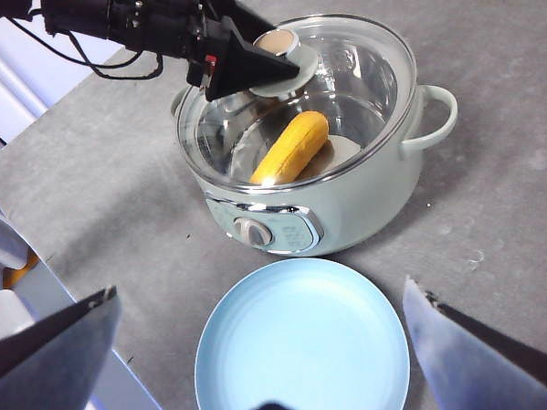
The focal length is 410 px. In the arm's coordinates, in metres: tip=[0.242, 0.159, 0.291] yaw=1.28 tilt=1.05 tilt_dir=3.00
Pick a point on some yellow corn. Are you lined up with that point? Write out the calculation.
Yellow corn: pixel (291, 147)
Going straight down, the gripper lands: below the picture
Gap right in the picture ≈ -0.017 m
Gap up in the picture ≈ 0.267 m
Picture right, in the arm's axes = (cos(yaw), sin(yaw)) = (cos(1.28), sin(1.28)) = (0.287, 0.958)
Picture up, in the arm's axes = (-sin(yaw), cos(yaw)) = (-0.958, 0.287)
Move = gap right × picture right + gap up × picture up = -0.017 × (0.287, 0.958) + 0.267 × (-0.958, 0.287) = (-0.261, 0.060) m
Goal = tip + move = (0.242, 0.159) + (-0.261, 0.060) = (-0.019, 0.219) m
Length of the move = √((-0.261)² + 0.060²) = 0.268 m
Lined up (within 0.02 m)? 0.268 ≥ 0.02, so no
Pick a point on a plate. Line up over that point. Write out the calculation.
Plate: pixel (304, 355)
Going straight down, the gripper lands: below the picture
Gap right in the picture ≈ -0.030 m
Gap up in the picture ≈ 0.076 m
Picture right, in the arm's axes = (cos(yaw), sin(yaw)) = (cos(1.28), sin(1.28)) = (0.287, 0.958)
Picture up, in the arm's axes = (-sin(yaw), cos(yaw)) = (-0.958, 0.287)
Move = gap right × picture right + gap up × picture up = -0.030 × (0.287, 0.958) + 0.076 × (-0.958, 0.287) = (-0.081, -0.007) m
Goal = tip + move = (0.242, 0.159) + (-0.081, -0.007) = (0.161, 0.152) m
Length of the move = √((-0.081)² + (-0.007)²) = 0.081 m
Already lined up (within 0.02 m)? 0.081 ≥ 0.02, so no
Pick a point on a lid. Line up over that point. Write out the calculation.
Lid: pixel (367, 82)
Going straight down, the gripper lands: below the picture
Gap right in the picture ≈ 0.072 m
Gap up in the picture ≈ 0.329 m
Picture right, in the arm's axes = (cos(yaw), sin(yaw)) = (cos(1.28), sin(1.28)) = (0.287, 0.958)
Picture up, in the arm's axes = (-sin(yaw), cos(yaw)) = (-0.958, 0.287)
Move = gap right × picture right + gap up × picture up = 0.072 × (0.287, 0.958) + 0.329 × (-0.958, 0.287) = (-0.295, 0.163) m
Goal = tip + move = (0.242, 0.159) + (-0.295, 0.163) = (-0.053, 0.322) m
Length of the move = √((-0.295)² + 0.163²) = 0.337 m
Already lined up (within 0.02 m)? 0.337 ≥ 0.02, so no
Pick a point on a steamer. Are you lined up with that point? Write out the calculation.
Steamer: pixel (367, 202)
Going straight down, the gripper lands: below the picture
Gap right in the picture ≈ 0.049 m
Gap up in the picture ≈ 0.181 m
Picture right, in the arm's axes = (cos(yaw), sin(yaw)) = (cos(1.28), sin(1.28)) = (0.287, 0.958)
Picture up, in the arm's axes = (-sin(yaw), cos(yaw)) = (-0.958, 0.287)
Move = gap right × picture right + gap up × picture up = 0.049 × (0.287, 0.958) + 0.181 × (-0.958, 0.287) = (-0.159, 0.099) m
Goal = tip + move = (0.242, 0.159) + (-0.159, 0.099) = (0.083, 0.258) m
Length of the move = √((-0.159)² + 0.099²) = 0.187 m
Lined up (within 0.02 m)? 0.187 ≥ 0.02, so no
